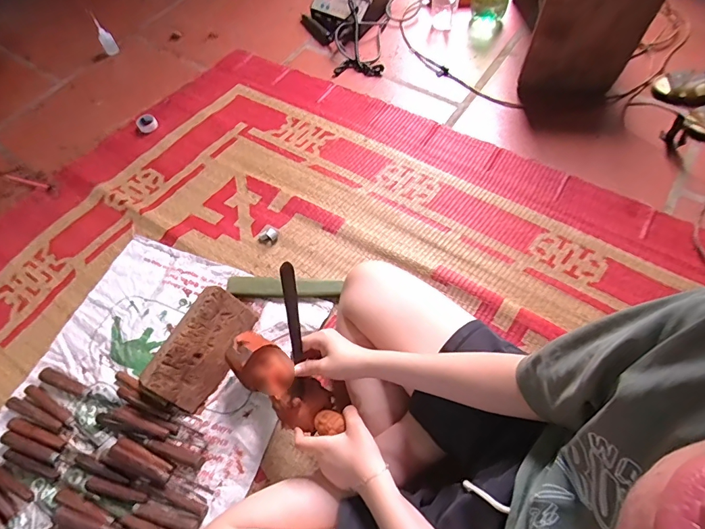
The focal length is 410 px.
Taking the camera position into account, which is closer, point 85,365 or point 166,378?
point 166,378

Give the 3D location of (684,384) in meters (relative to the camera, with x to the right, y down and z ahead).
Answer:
(0.200, 0.072, 0.248)

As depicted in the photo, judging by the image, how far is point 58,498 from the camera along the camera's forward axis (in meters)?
0.66

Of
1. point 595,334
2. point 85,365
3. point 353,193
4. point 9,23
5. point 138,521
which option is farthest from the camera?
point 9,23

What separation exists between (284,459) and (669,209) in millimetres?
955

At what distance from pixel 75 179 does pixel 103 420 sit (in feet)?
1.96

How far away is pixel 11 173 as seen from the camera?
1016mm

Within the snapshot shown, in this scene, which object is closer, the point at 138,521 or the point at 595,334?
the point at 595,334

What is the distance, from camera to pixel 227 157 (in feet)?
3.33

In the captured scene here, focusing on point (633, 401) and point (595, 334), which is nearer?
point (633, 401)

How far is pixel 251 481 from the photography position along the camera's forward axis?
66.7cm

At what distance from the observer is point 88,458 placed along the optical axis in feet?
2.27

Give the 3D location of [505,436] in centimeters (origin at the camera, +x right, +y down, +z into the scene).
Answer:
(19.4, 21.7, 52.1)

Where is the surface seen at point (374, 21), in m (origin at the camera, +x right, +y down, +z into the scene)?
(0.063, -0.682, 1.155)

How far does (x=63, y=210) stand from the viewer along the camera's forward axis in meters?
0.96

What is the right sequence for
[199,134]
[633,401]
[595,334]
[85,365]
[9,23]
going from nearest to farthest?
[633,401], [595,334], [85,365], [199,134], [9,23]

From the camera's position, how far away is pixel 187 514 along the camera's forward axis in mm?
645

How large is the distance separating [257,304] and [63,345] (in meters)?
0.38

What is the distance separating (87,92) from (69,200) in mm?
371

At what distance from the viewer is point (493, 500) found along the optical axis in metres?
0.42

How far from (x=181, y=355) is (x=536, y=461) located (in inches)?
22.36

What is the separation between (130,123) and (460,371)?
105.1 centimetres

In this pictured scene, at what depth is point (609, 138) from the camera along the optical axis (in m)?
1.04
